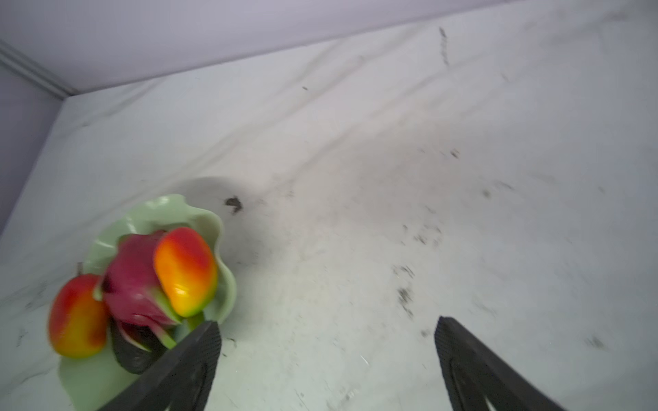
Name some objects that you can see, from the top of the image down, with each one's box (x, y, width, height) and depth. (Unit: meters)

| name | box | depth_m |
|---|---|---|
| light green bowl | [59, 194, 177, 217] | 0.250 |
| red yellow mango | [154, 227, 64, 90] | 0.216 |
| pink dragon fruit | [95, 231, 87, 117] | 0.229 |
| red yellow mango | [48, 274, 61, 84] | 0.242 |
| dark avocado | [109, 319, 57, 55] | 0.249 |

